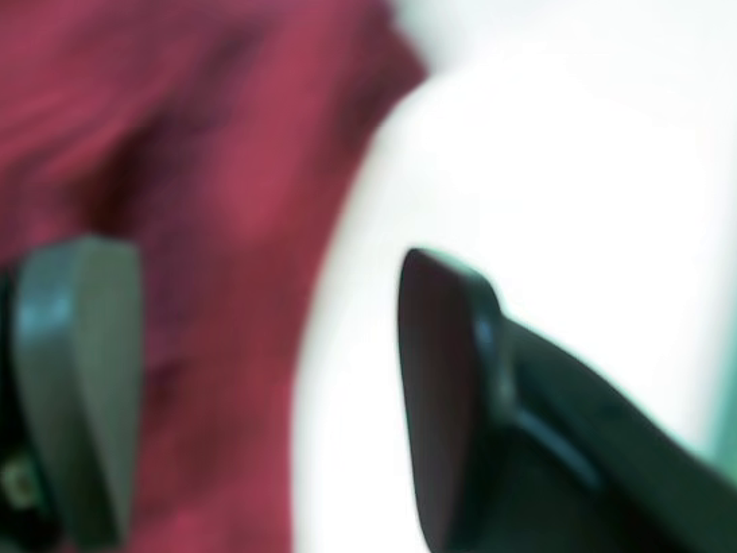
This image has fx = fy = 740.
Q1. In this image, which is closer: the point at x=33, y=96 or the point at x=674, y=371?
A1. the point at x=33, y=96

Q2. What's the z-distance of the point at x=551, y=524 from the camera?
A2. around 3.0 in

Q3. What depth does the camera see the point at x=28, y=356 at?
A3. around 3.0 in

